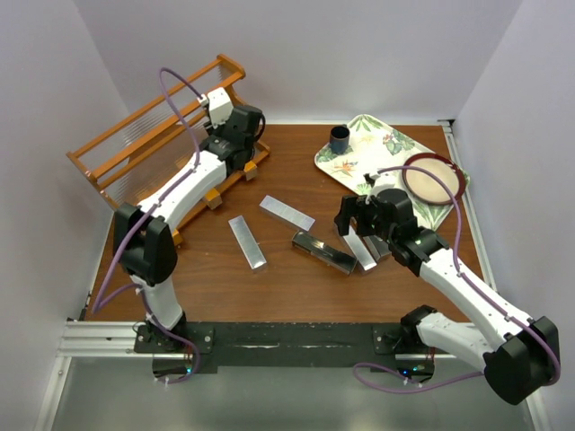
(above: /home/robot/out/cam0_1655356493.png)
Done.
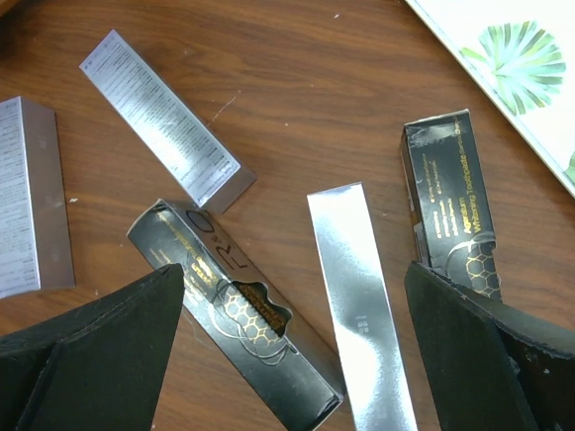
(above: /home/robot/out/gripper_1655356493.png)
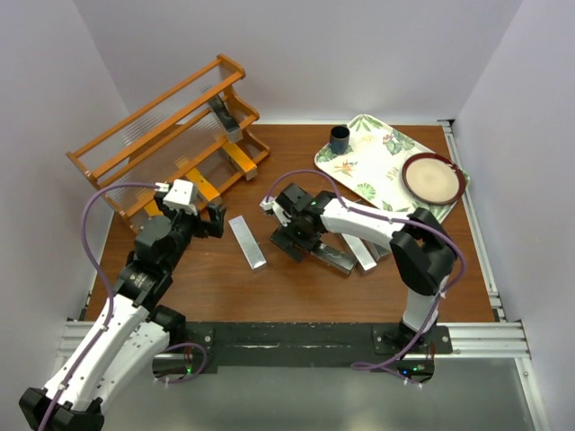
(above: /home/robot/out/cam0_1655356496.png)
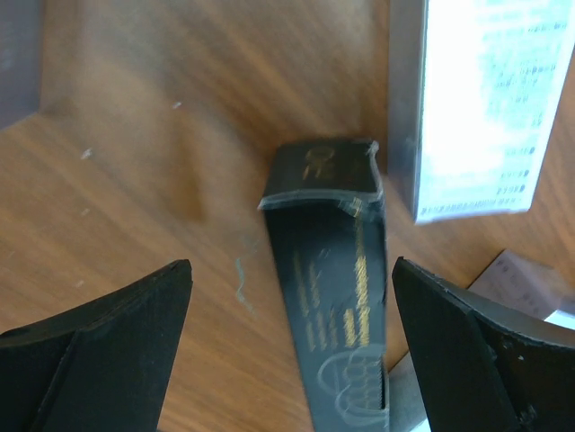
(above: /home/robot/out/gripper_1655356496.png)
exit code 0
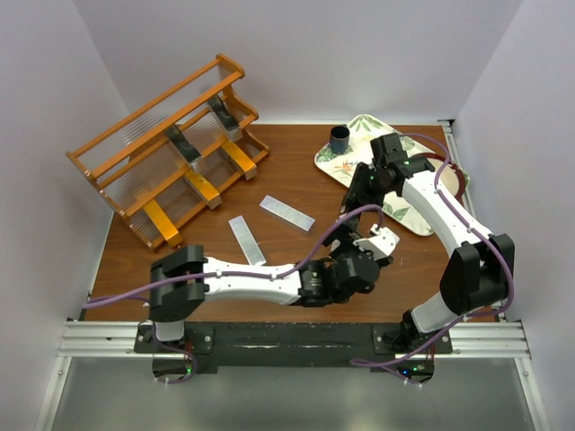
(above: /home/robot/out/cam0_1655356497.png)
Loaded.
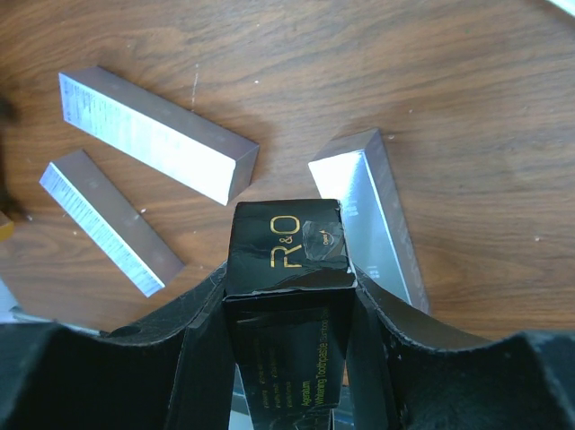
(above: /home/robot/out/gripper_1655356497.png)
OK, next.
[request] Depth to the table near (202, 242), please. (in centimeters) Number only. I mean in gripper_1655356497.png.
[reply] 37.5
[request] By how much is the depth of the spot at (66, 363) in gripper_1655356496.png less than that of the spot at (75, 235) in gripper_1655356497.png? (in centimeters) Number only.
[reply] 40.2
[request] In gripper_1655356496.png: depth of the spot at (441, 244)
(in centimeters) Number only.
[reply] 18.4
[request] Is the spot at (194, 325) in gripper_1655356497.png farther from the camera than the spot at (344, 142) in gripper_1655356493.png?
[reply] No
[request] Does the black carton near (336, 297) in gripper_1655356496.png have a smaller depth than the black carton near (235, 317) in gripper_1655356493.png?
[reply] Yes
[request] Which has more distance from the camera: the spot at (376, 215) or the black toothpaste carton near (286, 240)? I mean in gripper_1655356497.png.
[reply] spot at (376, 215)
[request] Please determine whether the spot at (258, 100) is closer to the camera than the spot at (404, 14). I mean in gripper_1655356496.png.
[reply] No
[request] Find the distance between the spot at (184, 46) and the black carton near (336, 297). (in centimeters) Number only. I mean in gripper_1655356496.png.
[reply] 11.0
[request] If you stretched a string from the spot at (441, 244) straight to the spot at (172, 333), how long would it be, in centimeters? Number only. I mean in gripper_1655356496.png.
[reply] 13.6
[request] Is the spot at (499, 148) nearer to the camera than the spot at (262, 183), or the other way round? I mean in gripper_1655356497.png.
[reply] spot at (499, 148)
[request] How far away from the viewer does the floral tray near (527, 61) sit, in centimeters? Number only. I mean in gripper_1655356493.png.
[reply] 27.1
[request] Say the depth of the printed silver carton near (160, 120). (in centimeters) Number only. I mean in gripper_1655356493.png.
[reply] 30.1
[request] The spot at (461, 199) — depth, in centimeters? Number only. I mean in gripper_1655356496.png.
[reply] 12.5
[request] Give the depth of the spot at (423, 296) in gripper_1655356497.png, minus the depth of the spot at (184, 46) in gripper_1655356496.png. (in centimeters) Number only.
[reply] 15.6
